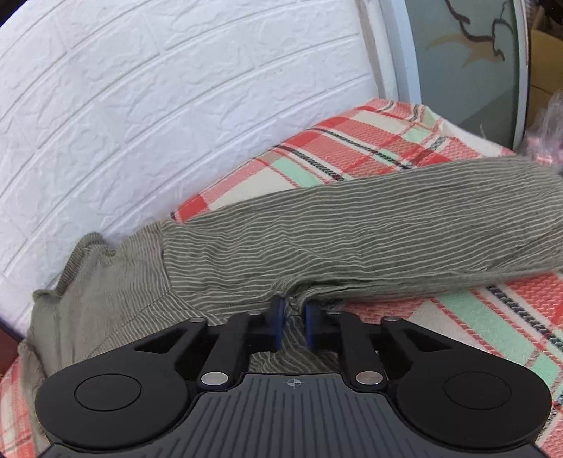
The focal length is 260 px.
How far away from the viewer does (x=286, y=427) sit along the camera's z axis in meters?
0.04

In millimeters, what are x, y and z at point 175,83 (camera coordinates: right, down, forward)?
(-141, -184, 252)

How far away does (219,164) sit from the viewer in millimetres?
340

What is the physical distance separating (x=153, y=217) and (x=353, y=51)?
39.6 cm

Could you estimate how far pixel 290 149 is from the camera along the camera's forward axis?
290 millimetres

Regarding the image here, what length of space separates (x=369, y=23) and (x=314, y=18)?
0.328 feet

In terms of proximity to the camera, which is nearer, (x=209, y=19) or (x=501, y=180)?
(x=501, y=180)

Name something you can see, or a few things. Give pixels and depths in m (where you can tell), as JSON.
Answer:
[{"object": "grey-green striped garment", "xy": [352, 233], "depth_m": 0.175}, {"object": "white brick-pattern wall", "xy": [141, 106], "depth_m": 0.245}, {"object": "frosted glass door", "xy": [465, 63]}, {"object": "plaid bedcover", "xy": [352, 148], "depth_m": 0.255}, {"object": "cardboard box", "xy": [545, 53]}]

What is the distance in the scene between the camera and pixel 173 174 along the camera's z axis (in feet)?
1.03

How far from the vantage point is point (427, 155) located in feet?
0.70

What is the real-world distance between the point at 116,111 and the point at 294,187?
0.23 meters

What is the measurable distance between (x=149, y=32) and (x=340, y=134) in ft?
0.86

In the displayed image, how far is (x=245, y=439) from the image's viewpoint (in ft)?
0.13

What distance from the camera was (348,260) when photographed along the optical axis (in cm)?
16.0

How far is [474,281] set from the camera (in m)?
0.13

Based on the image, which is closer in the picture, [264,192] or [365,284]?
[365,284]

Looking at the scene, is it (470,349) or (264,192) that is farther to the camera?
(264,192)

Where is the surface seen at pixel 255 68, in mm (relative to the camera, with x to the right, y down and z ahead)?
(-49, -222, 291)
